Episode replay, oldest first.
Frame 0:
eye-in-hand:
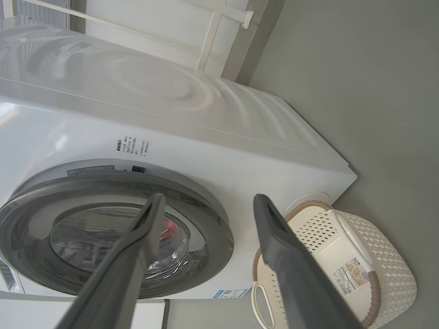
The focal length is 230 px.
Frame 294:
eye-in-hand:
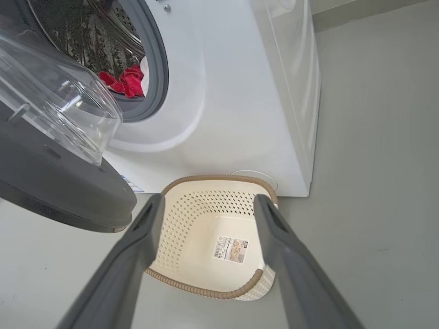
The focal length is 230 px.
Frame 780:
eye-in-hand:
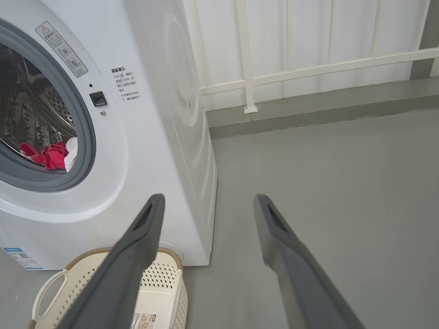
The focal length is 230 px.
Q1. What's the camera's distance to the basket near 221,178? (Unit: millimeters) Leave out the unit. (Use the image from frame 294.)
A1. 502

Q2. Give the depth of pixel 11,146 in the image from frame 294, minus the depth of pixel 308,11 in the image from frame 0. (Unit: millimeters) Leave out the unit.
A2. -635

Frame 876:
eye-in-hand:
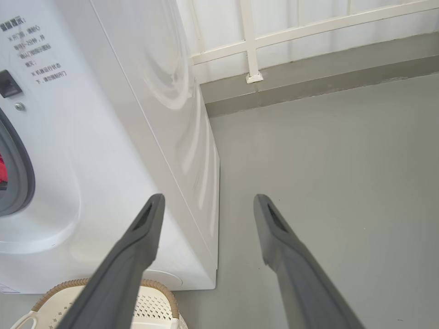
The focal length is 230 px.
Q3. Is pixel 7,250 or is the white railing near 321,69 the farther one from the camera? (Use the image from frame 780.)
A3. white railing near 321,69

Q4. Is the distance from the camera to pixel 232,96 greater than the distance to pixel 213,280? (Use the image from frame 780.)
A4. Yes.

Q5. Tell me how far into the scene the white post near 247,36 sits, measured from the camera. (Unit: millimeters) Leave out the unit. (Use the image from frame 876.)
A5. 906

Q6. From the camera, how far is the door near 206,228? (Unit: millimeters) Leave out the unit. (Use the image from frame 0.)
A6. 449

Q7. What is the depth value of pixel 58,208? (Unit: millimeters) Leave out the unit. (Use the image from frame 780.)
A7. 501

